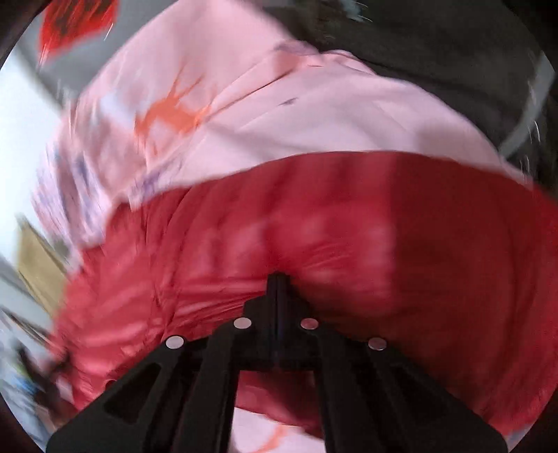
For point (278,255) versus point (400,139), the deeper object is point (400,139).
The direct distance between point (370,146) and point (378,339) works out to 14.4 centimetres.
Seen from the camera, point (370,146) lies at a depth of 15.5 centimetres.
The distance from the camera to point (348,235) comes out to 10.5 centimetres.
The vector from point (278,242) to point (278,231) has a length of 0.6 centimetres.
From where the picture was taken, point (378,339) is about 7.0 centimetres away.
The distance between the lens and point (278,231) is 12.0 centimetres.
The image puts point (278,242) at a depth of 12.0 centimetres.
